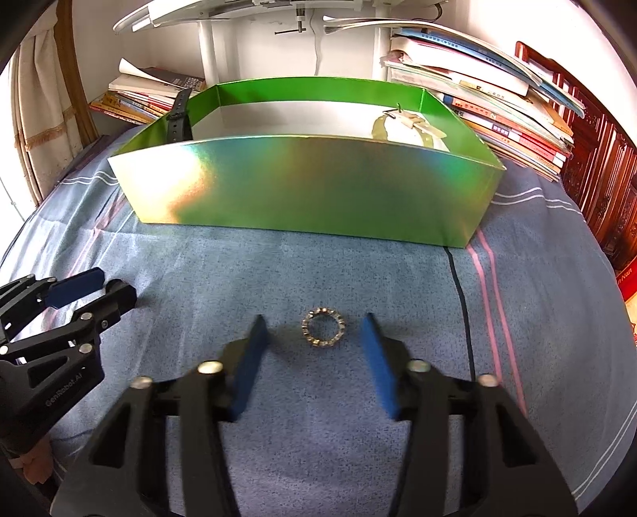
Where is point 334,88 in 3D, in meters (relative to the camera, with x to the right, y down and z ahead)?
(0.023, -0.207, 0.245)

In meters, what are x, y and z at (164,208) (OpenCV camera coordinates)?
(-0.118, -0.039, 0.163)

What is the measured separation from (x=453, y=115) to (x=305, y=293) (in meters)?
0.195

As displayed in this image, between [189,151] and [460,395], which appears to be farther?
[189,151]

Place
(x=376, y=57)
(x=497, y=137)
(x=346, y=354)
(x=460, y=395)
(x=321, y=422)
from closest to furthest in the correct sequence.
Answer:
1. (x=460, y=395)
2. (x=321, y=422)
3. (x=346, y=354)
4. (x=497, y=137)
5. (x=376, y=57)

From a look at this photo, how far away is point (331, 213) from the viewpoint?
0.151 metres

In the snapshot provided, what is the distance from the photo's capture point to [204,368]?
7.3cm

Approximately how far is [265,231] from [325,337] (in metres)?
0.087

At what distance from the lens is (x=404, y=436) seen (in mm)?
89

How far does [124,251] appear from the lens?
0.537 ft

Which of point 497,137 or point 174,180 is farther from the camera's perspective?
point 497,137

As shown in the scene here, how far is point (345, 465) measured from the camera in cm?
8.1

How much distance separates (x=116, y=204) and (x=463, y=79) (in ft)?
1.416

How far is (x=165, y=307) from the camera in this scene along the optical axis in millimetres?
134

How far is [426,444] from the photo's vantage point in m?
0.042

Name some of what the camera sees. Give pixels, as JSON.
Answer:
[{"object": "studded silver ring", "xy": [323, 329]}, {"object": "dark wooden cabinet", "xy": [605, 167]}, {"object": "pale bracelet", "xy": [416, 123]}, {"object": "thin black cable", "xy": [466, 313]}]

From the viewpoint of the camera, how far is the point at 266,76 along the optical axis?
431 millimetres

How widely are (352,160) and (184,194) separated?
11.5 centimetres
